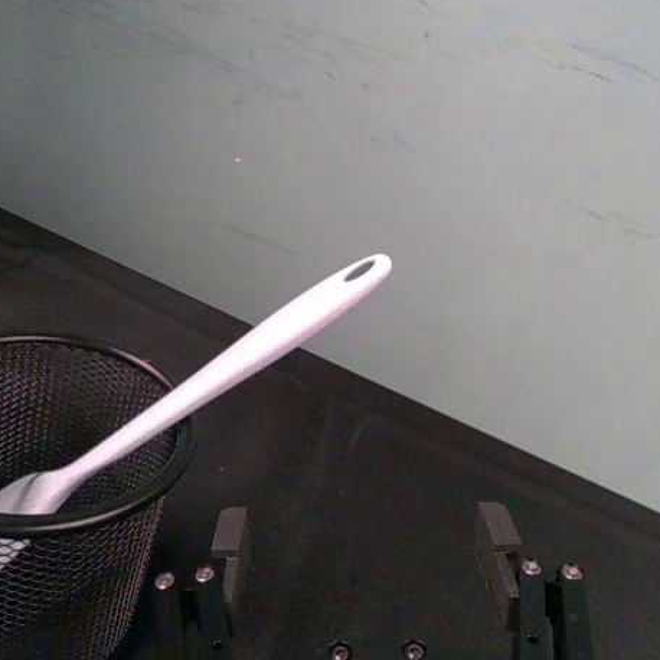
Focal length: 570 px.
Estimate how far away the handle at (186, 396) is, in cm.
19.0
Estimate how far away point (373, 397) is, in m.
0.41
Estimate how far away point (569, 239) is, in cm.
65.5
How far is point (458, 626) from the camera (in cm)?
28.9
